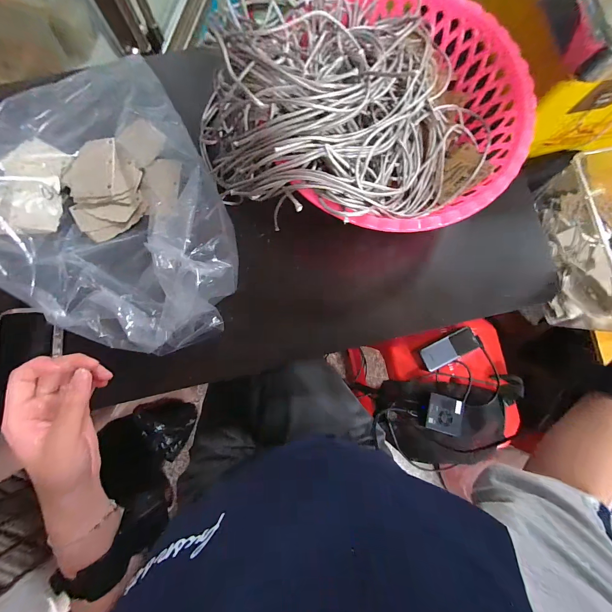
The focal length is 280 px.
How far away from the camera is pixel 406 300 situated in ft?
1.318

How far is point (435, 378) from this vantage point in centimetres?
66.6

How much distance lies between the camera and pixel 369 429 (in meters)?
0.522

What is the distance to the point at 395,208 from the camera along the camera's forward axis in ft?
1.174

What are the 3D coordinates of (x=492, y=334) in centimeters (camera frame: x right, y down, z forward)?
(44.1, 6.7, 67.0)

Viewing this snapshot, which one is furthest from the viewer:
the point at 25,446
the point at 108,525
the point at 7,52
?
the point at 7,52

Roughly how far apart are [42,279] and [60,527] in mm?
275

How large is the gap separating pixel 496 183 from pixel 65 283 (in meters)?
0.532

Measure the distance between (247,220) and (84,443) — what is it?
30.9 centimetres

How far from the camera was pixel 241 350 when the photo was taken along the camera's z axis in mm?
440

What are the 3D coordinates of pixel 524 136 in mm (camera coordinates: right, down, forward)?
(240, -187, 311)

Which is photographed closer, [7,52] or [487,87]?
[487,87]

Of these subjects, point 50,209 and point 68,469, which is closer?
point 68,469

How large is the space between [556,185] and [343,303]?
0.545 metres

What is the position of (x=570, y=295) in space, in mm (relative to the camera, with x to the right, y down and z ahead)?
(525, -20, 560)

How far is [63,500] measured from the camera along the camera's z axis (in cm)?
25.6

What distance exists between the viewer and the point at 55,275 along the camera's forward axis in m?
0.365

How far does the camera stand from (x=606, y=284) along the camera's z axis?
542mm

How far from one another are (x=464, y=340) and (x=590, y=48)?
1.565ft

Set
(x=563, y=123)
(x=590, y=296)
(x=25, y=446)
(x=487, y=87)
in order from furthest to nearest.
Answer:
(x=590, y=296) > (x=563, y=123) > (x=487, y=87) > (x=25, y=446)

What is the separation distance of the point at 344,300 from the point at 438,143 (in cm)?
23.1

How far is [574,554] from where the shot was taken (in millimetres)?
213

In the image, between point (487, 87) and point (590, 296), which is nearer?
point (487, 87)
